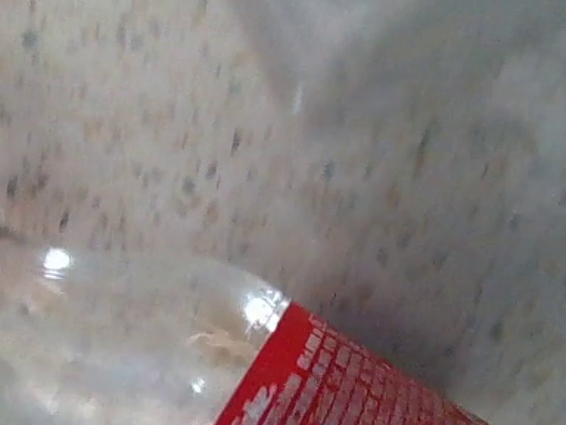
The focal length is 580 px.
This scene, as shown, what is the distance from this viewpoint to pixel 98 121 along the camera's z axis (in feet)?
0.453

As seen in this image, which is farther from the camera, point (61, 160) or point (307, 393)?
point (61, 160)

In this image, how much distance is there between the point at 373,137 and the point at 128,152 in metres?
0.057

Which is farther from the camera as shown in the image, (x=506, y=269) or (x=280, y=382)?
(x=506, y=269)

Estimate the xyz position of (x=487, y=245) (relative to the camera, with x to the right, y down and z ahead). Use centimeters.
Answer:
(4.4, 0.7, 12.4)

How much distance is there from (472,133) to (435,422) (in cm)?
6.0

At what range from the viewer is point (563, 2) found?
11.4 cm

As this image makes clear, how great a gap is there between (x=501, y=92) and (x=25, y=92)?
0.355 ft

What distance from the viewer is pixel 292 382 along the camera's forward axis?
0.087m

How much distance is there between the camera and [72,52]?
0.136m

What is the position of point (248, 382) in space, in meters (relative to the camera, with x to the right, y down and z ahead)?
(-0.005, 0.026, 0.086)

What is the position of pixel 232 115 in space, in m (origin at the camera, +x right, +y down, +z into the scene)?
(-0.011, -0.021, 0.131)

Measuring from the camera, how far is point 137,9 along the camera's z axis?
0.131m

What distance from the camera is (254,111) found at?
0.130 metres

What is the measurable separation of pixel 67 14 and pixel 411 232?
0.303ft

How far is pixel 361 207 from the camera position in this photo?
128 mm

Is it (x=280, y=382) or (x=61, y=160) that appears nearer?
(x=280, y=382)

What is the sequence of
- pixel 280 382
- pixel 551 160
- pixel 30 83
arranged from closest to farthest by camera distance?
1. pixel 280 382
2. pixel 551 160
3. pixel 30 83

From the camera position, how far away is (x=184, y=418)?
0.280 ft

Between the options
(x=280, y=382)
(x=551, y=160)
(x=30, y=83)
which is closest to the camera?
(x=280, y=382)

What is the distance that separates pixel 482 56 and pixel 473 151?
0.061 feet

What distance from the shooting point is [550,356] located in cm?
12.5
